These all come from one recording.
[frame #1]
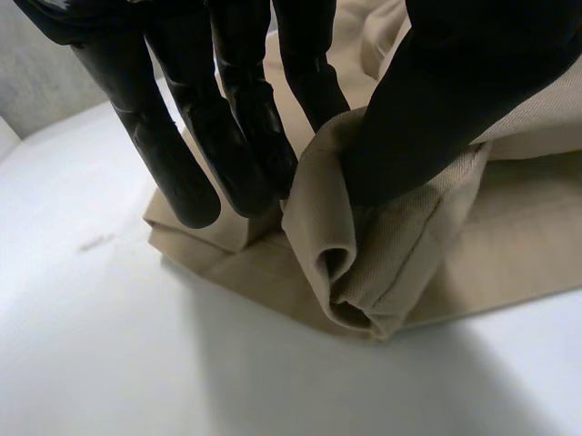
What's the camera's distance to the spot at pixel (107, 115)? About 60.5 centimeters.
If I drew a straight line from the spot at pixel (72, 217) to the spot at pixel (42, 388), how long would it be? About 16.2 centimeters.
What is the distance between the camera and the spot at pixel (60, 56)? About 65.9 centimeters.
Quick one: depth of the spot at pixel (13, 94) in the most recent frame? About 67.1 centimeters.
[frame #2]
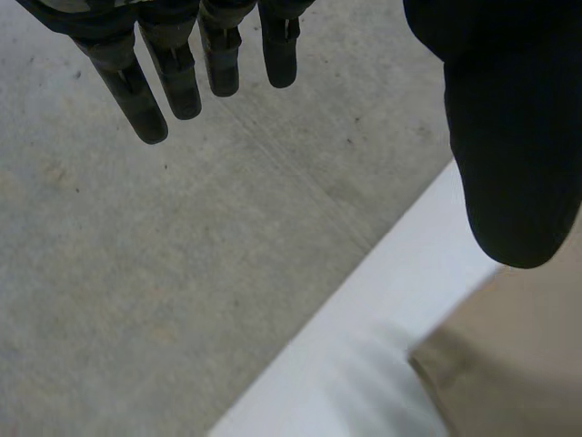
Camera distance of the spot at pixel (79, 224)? About 49.2 centimeters.
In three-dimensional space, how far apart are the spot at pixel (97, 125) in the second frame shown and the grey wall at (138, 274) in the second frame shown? About 21.8 centimeters.
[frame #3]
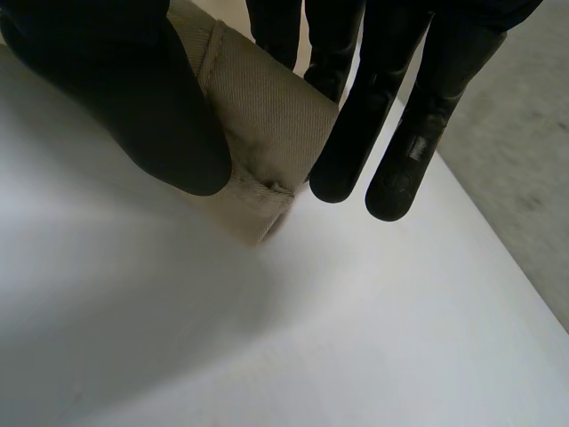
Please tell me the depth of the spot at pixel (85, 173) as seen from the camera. About 16.2 centimeters.
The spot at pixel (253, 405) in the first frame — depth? About 13.7 centimeters.
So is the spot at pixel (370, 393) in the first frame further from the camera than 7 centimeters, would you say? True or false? True.
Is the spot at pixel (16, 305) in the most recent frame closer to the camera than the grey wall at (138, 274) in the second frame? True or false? True.
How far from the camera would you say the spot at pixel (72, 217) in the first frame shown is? About 29.1 centimeters.
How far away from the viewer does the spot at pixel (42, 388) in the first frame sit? About 16.6 centimeters.
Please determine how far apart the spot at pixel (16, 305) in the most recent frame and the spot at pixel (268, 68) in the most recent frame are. About 11.7 centimeters.
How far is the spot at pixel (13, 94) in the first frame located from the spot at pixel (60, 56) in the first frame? About 11.8 centimeters.
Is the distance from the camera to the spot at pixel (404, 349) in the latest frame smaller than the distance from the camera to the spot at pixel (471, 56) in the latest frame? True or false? False.
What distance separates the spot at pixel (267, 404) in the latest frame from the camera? About 15.4 centimeters.
